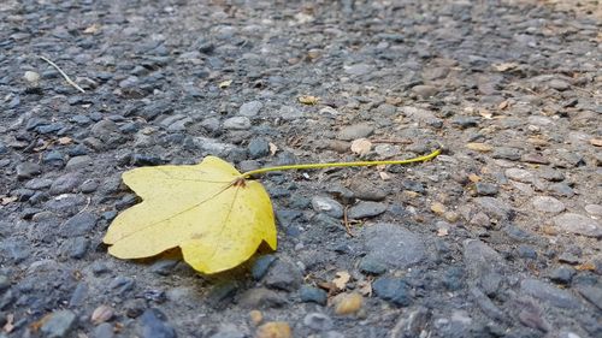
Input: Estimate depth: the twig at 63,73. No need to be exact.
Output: The depth is 40cm.
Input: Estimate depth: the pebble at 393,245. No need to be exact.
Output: The depth is 29cm.
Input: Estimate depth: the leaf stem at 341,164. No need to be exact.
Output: The depth is 33cm.
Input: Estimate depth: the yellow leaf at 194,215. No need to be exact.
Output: The depth is 28cm.
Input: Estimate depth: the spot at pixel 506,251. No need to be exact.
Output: The depth is 29cm.
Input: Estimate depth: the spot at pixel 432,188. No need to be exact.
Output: The depth is 32cm.
